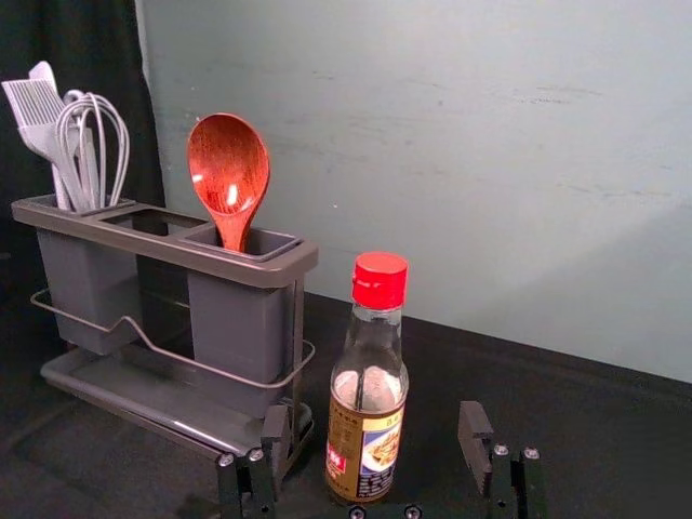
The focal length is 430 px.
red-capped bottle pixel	(368, 401)
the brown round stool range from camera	Brown round stool not found.
